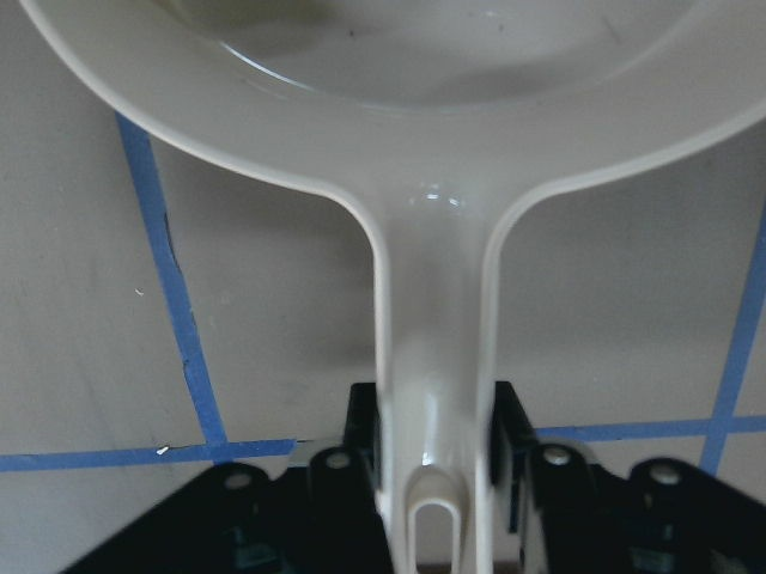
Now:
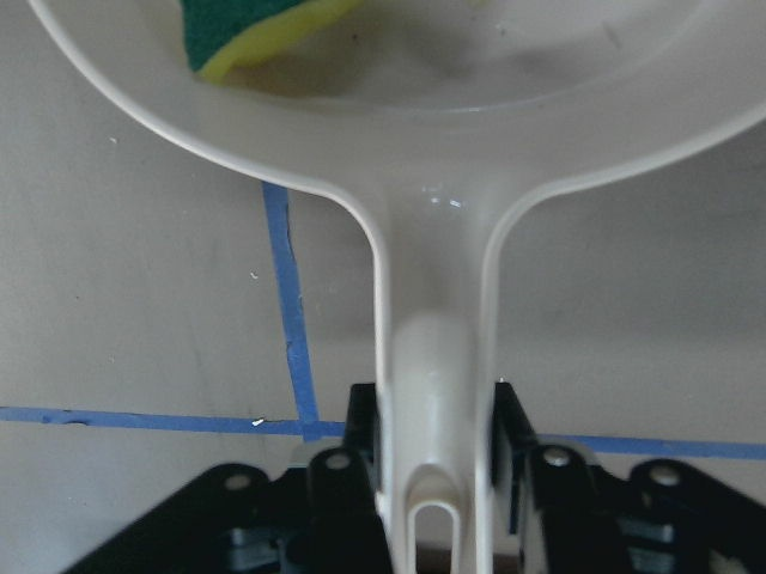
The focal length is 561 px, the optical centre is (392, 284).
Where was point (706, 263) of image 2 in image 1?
[594, 243]
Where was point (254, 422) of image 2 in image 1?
[158, 451]
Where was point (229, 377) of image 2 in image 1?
[125, 404]
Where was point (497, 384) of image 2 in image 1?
on the gripper
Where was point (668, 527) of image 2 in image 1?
on the gripper
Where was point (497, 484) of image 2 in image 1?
on the gripper
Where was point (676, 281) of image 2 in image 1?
[568, 263]
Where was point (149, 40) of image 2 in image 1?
out of view
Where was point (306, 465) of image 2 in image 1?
on the gripper
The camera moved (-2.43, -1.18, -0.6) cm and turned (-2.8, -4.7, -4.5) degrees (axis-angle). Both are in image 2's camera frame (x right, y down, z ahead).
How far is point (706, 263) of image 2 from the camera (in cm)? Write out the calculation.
In image 1: (594, 243)
Lens distortion: small
With the camera's turn undone = (594, 243) rotated by (2.8, 4.7, 4.5) degrees = (652, 232)
Shift in x = 652 - 706 = -54 px
Pixels from centre = 652 - 392 = 260 px
Depth = (focal length · move right - pixels from centre · move ahead) / shift = (561 · (-2.43) - 260 · (-0.6)) / (-54) = (-1363.23 - (-156)) / (-54) = -1207.23 / (-54) = 22.4 cm
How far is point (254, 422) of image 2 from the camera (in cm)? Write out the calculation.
In image 1: (158, 451)
Lens distortion: small
With the camera's turn undone = (158, 451) rotated by (2.8, 4.7, 4.5) degrees = (202, 401)
Shift in x = 202 - 254 = -52 px
Pixels from centre = 202 - 392 = -190 px
Depth = (focal length · move right - pixels from centre · move ahead) / shift = (561 · (-2.43) - (-190) · (-0.6)) / (-52) = (-1363.23 - 114) / (-52) = -1477.23 / (-52) = 28.4 cm
